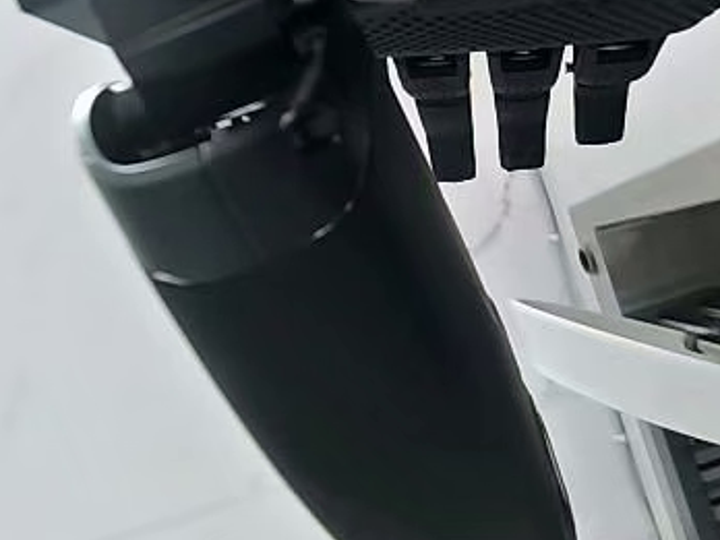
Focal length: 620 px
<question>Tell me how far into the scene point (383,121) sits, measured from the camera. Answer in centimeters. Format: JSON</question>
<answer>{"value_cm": 6.1}</answer>
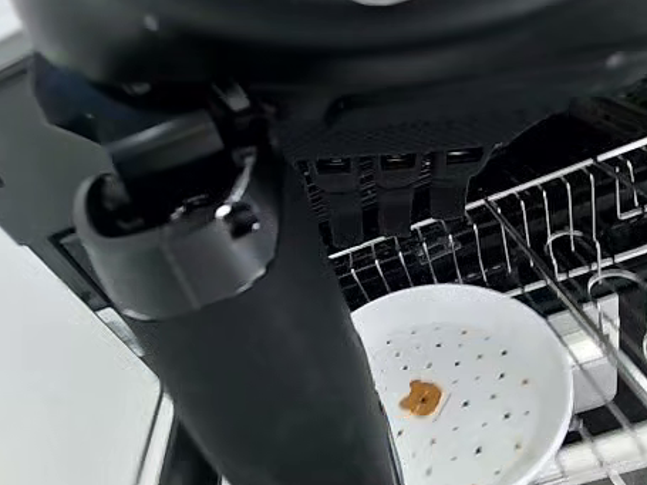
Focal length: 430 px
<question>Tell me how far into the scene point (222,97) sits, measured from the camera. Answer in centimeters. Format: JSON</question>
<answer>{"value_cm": 5.3}</answer>
